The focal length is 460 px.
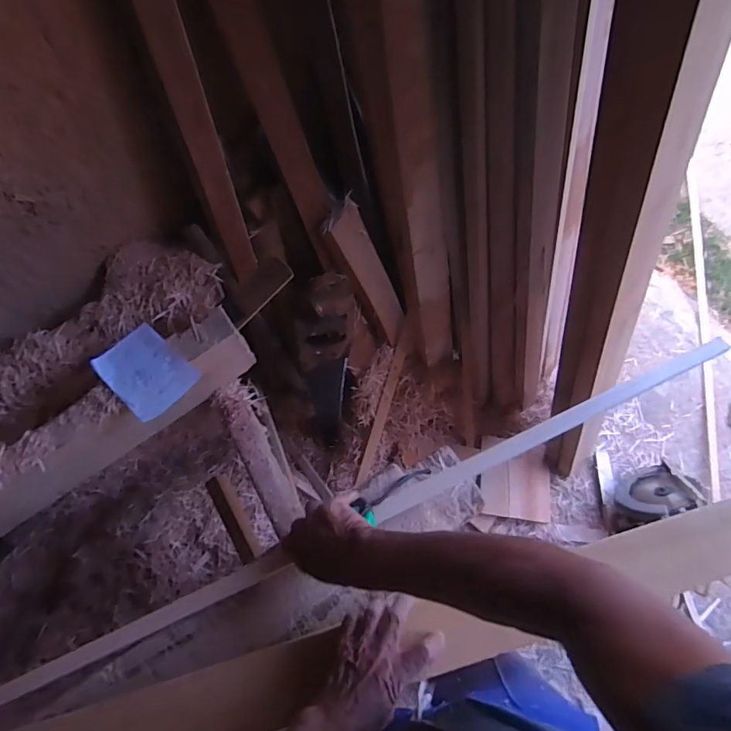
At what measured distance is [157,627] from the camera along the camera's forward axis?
1.950ft

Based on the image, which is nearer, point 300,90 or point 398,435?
point 300,90

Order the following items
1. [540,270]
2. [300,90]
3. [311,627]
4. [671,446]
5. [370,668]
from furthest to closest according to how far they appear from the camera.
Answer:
[671,446] > [540,270] > [300,90] > [311,627] > [370,668]

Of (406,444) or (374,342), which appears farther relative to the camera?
(406,444)

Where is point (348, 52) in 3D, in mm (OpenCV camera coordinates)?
(-26, -494, 724)

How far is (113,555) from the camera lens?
1096 millimetres

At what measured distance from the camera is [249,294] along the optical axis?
33.34 inches

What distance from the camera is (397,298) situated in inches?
43.45

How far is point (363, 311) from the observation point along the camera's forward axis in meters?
1.035

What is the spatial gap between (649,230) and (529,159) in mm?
204

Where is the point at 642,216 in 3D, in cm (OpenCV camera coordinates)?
(37.4, -20.1, 61.7)

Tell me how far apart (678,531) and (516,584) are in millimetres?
347

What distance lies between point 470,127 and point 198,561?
112.8 centimetres

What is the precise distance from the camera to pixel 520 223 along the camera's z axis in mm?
767

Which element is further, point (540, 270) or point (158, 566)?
point (158, 566)

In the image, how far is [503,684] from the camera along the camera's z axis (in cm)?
54.0

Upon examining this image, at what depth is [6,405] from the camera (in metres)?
0.773

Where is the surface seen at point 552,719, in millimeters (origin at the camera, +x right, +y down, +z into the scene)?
(190, 360, 466)

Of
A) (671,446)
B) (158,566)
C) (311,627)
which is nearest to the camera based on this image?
(311,627)

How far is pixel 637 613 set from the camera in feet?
0.956

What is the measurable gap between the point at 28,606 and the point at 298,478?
0.718m

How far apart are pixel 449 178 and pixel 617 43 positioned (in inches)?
11.76

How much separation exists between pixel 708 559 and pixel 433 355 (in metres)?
0.695
